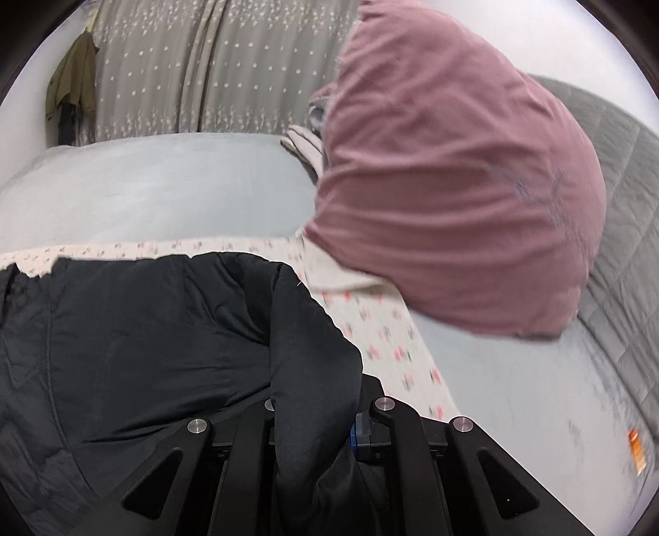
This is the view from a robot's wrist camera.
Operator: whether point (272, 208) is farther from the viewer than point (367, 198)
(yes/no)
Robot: yes
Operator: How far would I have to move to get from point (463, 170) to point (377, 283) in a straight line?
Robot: ~16.2 cm
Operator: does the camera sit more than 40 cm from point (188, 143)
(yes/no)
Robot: yes
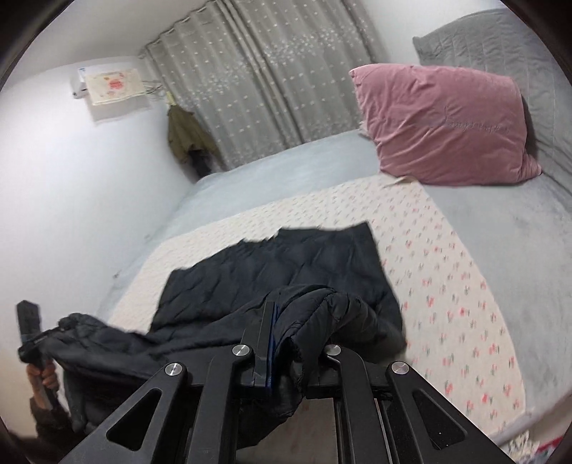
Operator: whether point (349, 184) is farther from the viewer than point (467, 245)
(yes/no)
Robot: yes
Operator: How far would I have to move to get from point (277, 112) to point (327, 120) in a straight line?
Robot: ~60.5 cm
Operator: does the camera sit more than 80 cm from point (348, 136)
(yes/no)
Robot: yes
